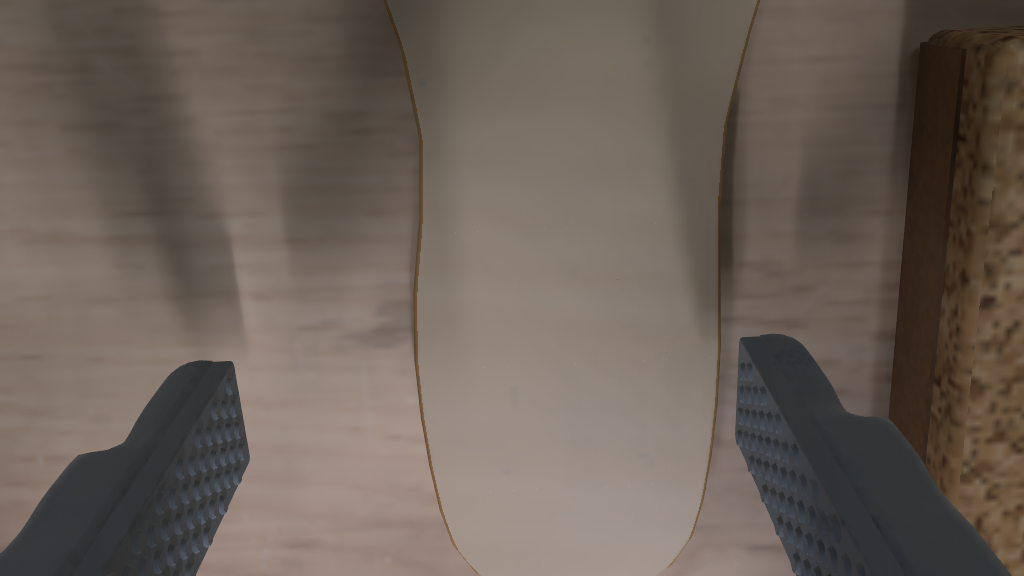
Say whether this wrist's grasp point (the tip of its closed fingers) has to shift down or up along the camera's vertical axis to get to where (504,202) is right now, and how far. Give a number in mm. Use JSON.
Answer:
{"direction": "up", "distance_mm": 35}

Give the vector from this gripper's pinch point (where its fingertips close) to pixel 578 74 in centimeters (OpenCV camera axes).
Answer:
(1.6, -5.6, 0.0)

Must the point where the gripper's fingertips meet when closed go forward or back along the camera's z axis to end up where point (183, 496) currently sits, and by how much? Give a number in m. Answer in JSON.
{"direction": "back", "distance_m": 0.030}

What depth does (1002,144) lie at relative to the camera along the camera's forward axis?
0.475ft

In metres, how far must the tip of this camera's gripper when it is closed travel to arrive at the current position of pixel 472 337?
0.019

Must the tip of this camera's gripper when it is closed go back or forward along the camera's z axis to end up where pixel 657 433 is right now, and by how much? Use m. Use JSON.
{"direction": "forward", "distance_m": 0.022}

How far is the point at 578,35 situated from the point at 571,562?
10.5cm

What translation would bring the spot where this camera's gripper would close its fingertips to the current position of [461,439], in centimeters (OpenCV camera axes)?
(-0.6, 1.1, 2.2)

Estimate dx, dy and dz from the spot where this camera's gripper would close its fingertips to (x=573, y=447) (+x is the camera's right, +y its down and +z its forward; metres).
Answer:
(0.016, 0.012, 0.023)

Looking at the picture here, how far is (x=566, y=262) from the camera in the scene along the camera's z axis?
0.174 m

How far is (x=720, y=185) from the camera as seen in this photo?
0.557ft

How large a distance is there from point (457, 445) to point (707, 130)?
0.252ft

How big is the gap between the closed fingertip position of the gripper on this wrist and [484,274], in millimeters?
25

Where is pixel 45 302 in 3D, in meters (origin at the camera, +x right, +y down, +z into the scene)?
(-0.090, 0.003, 0.182)

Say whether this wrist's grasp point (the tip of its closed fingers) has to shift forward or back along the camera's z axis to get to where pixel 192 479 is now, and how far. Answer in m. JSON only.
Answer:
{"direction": "back", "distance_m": 0.025}

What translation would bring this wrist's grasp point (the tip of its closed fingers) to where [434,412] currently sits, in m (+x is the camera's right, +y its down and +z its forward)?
(-0.011, 0.005, 0.020)

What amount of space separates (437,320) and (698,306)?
49mm

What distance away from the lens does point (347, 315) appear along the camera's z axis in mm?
183

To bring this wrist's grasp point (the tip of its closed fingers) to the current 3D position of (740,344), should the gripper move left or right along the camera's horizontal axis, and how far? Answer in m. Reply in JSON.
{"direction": "right", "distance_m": 0.042}

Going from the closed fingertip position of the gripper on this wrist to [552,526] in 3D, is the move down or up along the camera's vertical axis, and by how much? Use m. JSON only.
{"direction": "down", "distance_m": 0.029}
